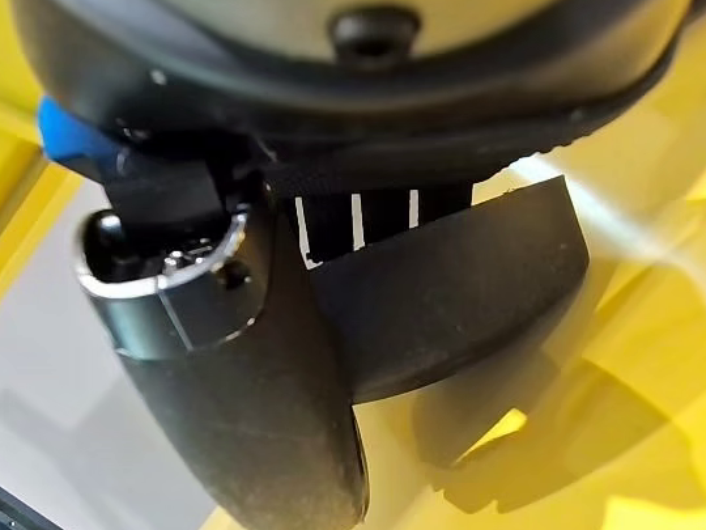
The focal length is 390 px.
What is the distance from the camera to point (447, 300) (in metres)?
0.086

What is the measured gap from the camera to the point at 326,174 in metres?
0.067

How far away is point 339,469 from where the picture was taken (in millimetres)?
76

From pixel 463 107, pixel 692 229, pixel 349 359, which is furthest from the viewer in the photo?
pixel 692 229

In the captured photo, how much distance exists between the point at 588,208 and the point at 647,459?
101mm

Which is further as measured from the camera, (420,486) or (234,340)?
(420,486)

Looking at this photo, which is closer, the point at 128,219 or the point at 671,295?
the point at 128,219

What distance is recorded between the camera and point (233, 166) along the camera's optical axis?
0.062m

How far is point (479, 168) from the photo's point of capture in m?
0.071

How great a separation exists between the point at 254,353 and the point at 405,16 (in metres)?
0.049

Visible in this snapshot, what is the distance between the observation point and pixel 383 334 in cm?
8.1

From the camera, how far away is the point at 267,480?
7.2 cm

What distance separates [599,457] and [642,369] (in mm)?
23

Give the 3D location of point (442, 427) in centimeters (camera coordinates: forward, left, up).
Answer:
(13.6, -3.2, -5.8)

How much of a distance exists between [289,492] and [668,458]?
0.075m

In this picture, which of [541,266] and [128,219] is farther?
[541,266]

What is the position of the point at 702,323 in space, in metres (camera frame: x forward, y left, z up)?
(0.087, -0.078, -0.013)

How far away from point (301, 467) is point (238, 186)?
52mm

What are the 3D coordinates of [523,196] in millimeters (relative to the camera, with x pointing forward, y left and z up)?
(97, -41, 16)

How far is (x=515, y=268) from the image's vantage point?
0.305ft

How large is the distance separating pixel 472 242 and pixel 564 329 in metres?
0.054

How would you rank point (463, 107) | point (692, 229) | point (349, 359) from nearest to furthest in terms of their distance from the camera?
point (463, 107), point (349, 359), point (692, 229)

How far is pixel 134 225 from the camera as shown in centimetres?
6.1
